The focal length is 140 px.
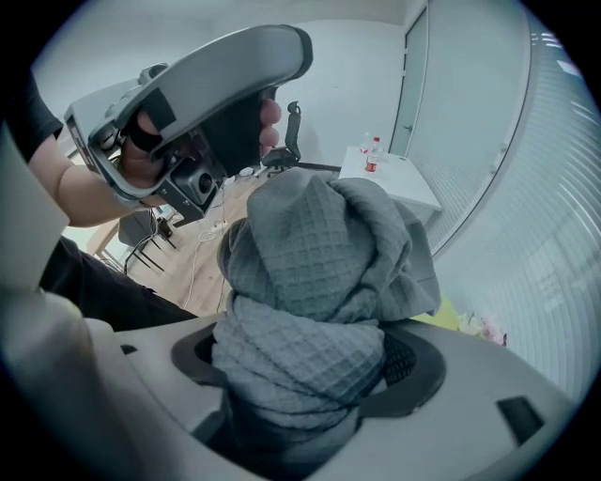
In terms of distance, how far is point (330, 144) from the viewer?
6.739 feet

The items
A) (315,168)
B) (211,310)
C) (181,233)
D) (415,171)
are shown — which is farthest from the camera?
(315,168)

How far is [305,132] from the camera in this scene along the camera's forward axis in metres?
2.019

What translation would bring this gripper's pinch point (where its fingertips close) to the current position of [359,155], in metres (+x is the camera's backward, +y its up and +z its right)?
(-0.883, 0.738, 0.462)

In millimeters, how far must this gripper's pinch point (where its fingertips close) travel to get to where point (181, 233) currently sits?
2275

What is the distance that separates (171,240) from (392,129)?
3.553 m

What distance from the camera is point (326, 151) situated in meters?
2.169

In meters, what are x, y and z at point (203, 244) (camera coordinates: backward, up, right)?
(-1.490, -0.042, -1.174)

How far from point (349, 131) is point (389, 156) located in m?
1.240

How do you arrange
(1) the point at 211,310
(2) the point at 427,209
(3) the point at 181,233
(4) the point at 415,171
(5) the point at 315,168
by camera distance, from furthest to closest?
1. (5) the point at 315,168
2. (3) the point at 181,233
3. (1) the point at 211,310
4. (4) the point at 415,171
5. (2) the point at 427,209

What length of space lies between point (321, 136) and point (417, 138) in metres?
1.544

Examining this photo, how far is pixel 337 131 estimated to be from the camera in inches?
73.41

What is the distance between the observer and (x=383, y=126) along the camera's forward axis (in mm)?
1586

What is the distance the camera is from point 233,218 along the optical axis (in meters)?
1.731

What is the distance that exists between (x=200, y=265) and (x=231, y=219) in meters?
0.696

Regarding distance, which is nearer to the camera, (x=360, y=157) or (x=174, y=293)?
(x=360, y=157)

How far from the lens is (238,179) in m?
2.377

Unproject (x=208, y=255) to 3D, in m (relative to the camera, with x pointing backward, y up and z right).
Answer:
(-1.397, -0.153, -1.038)

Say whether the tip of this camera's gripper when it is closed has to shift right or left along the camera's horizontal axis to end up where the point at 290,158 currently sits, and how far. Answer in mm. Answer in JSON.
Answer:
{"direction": "left", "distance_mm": 162}

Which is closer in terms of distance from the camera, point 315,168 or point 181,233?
point 181,233

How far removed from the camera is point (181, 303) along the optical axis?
105.7 cm

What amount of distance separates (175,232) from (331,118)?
2.878 metres

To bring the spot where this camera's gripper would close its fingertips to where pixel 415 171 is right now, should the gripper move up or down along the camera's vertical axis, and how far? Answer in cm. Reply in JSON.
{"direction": "up", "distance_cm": 59.0}

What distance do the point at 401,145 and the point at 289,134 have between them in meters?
1.463

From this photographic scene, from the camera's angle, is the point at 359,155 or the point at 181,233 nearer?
the point at 359,155

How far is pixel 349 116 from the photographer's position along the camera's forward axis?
5.413ft

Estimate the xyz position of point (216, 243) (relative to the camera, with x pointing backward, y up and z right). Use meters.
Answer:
(-1.485, -0.029, -0.983)
